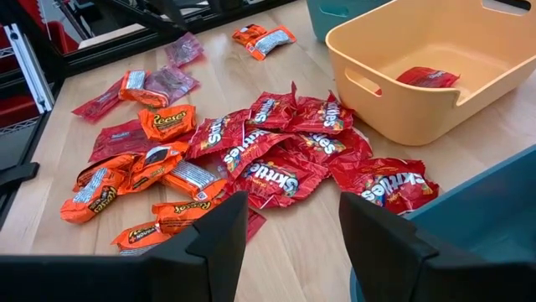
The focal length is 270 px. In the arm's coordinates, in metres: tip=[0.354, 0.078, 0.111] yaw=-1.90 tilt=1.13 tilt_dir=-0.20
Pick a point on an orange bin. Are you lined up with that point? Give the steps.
Orange bin: pixel (435, 62)
Spot straight below the gripper: (325, 290)
Error right in the picture ≈ 0.172 m
Error up in the picture ≈ 0.254 m
Picture right, in the arm's axes = (cos(yaw), sin(yaw)) = (cos(-1.90), sin(-1.90)) = (-0.323, -0.946)
Picture up, in the arm's axes = (-sin(yaw), cos(yaw)) = (0.946, -0.323)
Move = error right · picture right + error up · picture up = 0.172 · (-0.323, -0.946) + 0.254 · (0.946, -0.323) = (0.185, -0.245) m
Goal = tip + move = (0.354, 0.078) + (0.185, -0.245) = (0.539, -0.167) m
Length of the move = √(0.185² + (-0.245)²) = 0.307 m
Lined up (within 0.02 m)? 0.307 ≥ 0.02, so no
